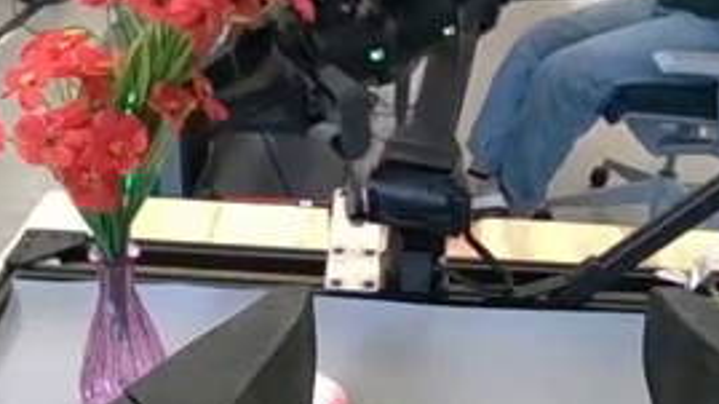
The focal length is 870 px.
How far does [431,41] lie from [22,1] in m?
3.971

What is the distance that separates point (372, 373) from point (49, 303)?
0.966ft

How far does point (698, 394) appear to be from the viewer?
0.088m

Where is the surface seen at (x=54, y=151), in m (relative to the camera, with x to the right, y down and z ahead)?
(-0.171, -0.029, 0.499)

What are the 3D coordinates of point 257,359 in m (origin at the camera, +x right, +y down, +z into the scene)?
(-0.009, 0.015, 0.082)

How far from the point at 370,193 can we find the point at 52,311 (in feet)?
0.970

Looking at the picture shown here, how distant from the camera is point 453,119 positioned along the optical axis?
0.758 meters

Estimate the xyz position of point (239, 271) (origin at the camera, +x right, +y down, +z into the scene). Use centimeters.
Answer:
(-11.1, 6.5, 82.7)

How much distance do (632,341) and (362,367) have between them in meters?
0.245

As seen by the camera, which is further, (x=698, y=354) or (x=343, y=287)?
(x=343, y=287)

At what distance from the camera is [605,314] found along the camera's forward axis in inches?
31.28

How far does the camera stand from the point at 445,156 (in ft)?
2.451

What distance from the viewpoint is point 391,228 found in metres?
0.801

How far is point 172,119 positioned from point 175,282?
30.8 cm

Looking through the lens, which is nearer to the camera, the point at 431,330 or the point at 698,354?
the point at 698,354

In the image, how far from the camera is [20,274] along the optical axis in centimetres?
80.6

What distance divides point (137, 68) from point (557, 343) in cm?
44.0

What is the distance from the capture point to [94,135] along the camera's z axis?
50.9 cm

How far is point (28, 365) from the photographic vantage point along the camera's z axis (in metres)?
0.722

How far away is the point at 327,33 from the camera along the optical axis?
54.6 centimetres
